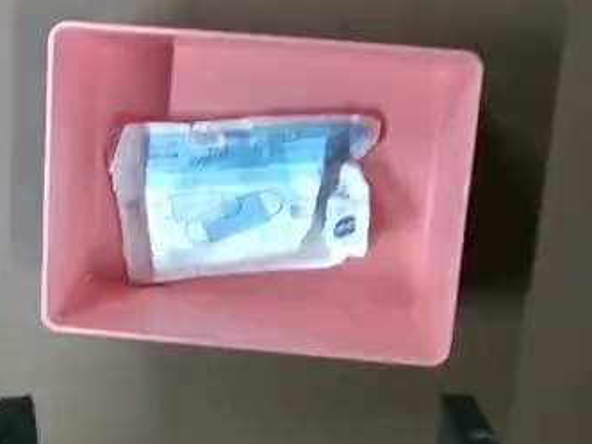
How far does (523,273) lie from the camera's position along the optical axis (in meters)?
0.547

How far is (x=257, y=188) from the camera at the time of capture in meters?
0.527

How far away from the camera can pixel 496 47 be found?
50.3 centimetres

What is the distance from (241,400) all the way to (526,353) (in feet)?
0.765

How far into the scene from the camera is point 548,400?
0.572 metres

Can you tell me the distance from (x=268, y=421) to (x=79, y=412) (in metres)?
0.160

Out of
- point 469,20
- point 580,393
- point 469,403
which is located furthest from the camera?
point 580,393

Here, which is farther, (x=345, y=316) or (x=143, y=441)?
(x=143, y=441)

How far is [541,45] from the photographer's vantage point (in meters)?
0.502

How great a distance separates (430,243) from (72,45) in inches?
11.77

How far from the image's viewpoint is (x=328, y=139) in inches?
20.54

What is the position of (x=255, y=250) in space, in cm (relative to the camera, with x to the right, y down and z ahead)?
(-3.2, 2.1, 54.3)

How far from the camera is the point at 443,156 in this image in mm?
523

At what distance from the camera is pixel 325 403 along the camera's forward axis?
58.2 centimetres

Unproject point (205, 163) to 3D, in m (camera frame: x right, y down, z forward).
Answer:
(-0.068, -0.045, 0.519)

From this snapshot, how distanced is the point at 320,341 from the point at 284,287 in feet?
0.228

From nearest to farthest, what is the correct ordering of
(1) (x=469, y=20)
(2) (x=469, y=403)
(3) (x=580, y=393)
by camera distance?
(2) (x=469, y=403)
(1) (x=469, y=20)
(3) (x=580, y=393)

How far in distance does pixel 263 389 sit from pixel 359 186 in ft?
0.616

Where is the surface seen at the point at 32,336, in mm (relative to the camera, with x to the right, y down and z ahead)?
(-219, 94, 580)

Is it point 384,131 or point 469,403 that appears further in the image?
point 384,131

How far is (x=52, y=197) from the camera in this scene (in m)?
0.457

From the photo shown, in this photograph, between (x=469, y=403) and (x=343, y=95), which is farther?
(x=343, y=95)

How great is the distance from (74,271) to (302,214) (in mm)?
175
